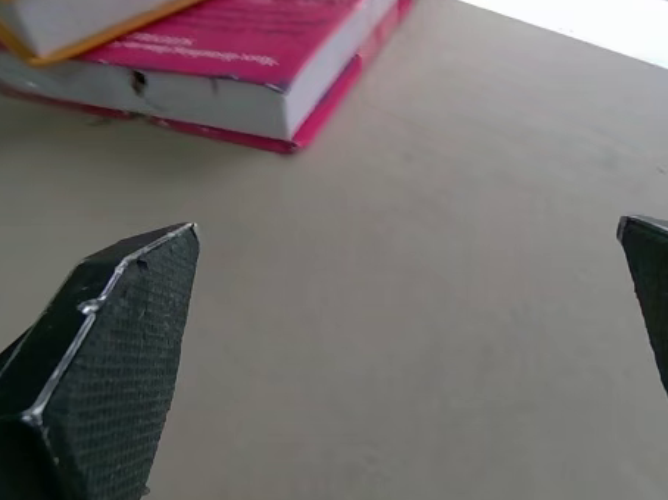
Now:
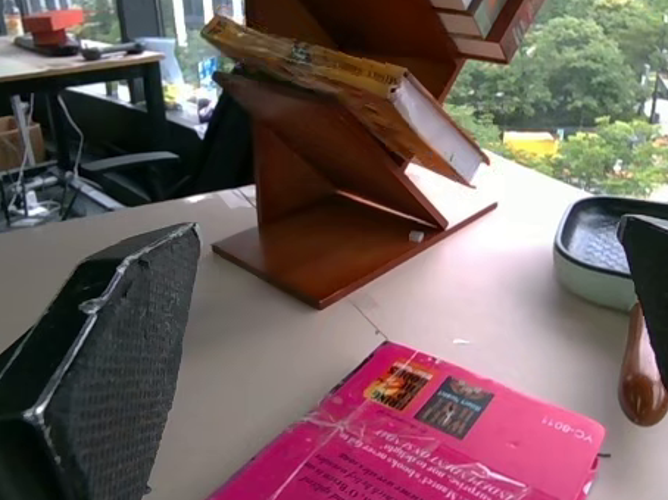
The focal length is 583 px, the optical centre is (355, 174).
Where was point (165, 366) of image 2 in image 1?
on the gripper
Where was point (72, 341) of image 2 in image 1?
on the gripper
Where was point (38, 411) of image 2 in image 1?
on the gripper
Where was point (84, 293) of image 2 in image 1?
on the gripper
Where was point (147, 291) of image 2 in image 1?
on the gripper
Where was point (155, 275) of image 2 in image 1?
on the gripper
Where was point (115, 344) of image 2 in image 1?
on the gripper
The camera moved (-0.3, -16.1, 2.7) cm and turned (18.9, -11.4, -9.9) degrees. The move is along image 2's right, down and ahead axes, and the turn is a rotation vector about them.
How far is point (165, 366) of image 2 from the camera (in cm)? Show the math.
Match in image 1: it moves with the camera, so can't triangulate
Estimated depth ~ 8.4 cm
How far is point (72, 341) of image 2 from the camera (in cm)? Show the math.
Match in image 1: it moves with the camera, so can't triangulate
Estimated depth ~ 6.2 cm
